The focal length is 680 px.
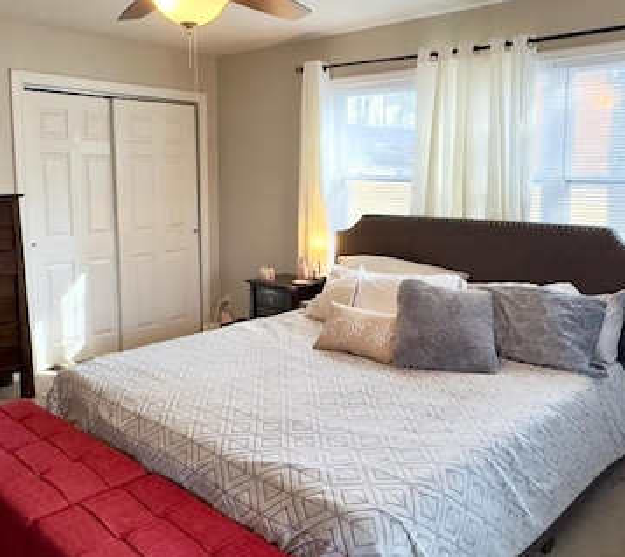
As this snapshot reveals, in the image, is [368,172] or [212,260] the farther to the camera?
[212,260]

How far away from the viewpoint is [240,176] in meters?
5.42

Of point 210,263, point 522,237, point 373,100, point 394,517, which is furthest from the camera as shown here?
point 210,263

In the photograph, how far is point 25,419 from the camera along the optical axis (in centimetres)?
266

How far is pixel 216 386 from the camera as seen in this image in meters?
2.64

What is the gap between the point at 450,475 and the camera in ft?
6.47

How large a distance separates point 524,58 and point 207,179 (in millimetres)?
2628

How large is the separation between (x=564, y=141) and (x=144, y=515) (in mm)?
2979

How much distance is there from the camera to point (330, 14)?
13.7ft

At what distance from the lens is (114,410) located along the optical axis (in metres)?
2.50

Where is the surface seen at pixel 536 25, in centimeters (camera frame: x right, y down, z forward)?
(118, -135, 384)

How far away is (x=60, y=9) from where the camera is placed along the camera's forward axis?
3.91 meters

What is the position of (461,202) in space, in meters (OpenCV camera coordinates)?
(0.85, -0.44, 4.08)

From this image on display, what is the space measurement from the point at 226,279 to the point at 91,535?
3.91m

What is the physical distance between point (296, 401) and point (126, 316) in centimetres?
292

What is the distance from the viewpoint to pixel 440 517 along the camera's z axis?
1875mm

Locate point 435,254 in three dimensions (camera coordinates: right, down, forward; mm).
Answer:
(701, -131, 4043)

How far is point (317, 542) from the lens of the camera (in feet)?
5.70

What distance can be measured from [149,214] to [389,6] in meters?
2.28

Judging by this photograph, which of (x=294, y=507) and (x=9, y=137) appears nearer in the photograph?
(x=294, y=507)

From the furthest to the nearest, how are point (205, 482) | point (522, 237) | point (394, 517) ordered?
point (522, 237)
point (205, 482)
point (394, 517)

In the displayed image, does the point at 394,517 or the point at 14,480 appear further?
the point at 14,480

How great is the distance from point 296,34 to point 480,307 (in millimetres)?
2535
